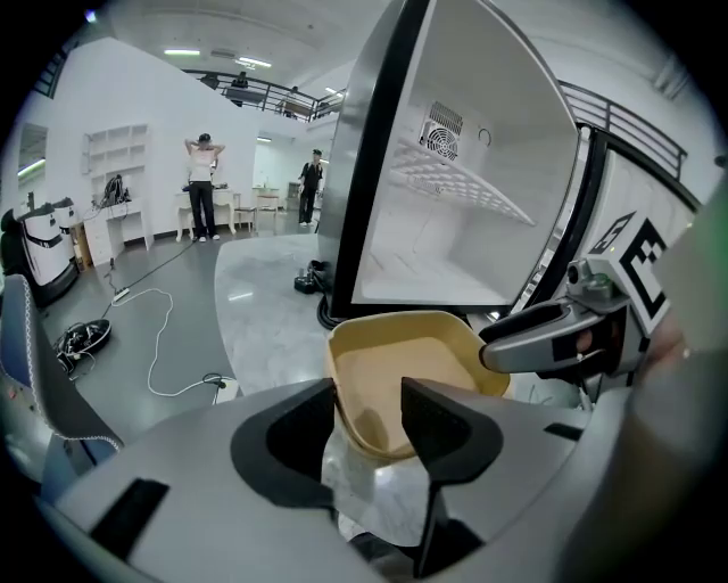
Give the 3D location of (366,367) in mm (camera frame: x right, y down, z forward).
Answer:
(0, 62, 141)

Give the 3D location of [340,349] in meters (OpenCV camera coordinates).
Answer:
(-0.022, 0.046, 0.139)

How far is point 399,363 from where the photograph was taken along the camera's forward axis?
14.8 centimetres

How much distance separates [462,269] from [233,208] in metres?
3.436

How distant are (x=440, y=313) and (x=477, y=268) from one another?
31.6 centimetres

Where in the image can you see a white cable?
(157, 344)

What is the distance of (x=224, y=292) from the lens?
221 mm

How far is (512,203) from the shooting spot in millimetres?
216

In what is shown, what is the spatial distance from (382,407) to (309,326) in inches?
5.18

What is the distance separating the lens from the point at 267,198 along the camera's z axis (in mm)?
2705

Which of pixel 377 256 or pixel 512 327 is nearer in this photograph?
pixel 512 327

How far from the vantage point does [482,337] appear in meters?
0.169

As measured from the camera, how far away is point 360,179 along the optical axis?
123mm

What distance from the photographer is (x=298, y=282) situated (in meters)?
0.261

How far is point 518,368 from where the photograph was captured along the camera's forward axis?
10.3 centimetres

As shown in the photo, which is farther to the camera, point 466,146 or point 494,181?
point 494,181

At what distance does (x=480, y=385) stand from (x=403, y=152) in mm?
270

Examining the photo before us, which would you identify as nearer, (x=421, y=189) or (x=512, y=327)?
(x=512, y=327)
